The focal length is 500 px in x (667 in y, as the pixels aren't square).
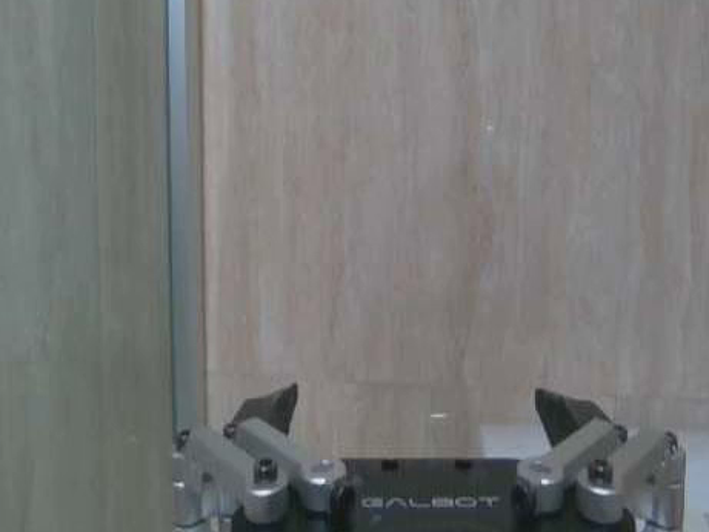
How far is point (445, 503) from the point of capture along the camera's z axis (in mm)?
132

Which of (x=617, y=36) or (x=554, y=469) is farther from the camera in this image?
(x=617, y=36)

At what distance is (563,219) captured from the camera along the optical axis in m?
0.64

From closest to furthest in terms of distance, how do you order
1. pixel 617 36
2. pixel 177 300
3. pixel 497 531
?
pixel 497 531
pixel 617 36
pixel 177 300

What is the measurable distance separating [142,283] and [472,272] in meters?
0.44

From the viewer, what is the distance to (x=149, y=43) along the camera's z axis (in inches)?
26.35

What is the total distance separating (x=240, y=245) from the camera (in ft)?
2.31

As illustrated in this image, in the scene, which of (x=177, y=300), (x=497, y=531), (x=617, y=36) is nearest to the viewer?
(x=497, y=531)

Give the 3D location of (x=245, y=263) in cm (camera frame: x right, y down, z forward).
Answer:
(-15.0, -0.3, 70.7)

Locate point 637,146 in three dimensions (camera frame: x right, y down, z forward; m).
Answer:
(0.367, -0.116, 0.613)

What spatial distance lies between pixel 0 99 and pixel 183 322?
337mm

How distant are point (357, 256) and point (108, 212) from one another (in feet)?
1.11

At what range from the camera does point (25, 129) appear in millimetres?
712

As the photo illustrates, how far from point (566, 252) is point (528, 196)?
0.08m

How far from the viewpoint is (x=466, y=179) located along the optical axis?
2.131 ft

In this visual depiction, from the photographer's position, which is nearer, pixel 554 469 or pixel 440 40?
pixel 554 469

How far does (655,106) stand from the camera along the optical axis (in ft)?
1.98

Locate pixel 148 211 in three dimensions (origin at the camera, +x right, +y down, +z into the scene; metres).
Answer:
(-0.273, -0.055, 0.690)

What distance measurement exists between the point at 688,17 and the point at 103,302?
816mm

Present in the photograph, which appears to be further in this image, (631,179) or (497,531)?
(631,179)

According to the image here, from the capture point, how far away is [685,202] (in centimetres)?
61.0

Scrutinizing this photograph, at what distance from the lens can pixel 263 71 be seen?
0.68 metres

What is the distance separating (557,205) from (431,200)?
166 millimetres
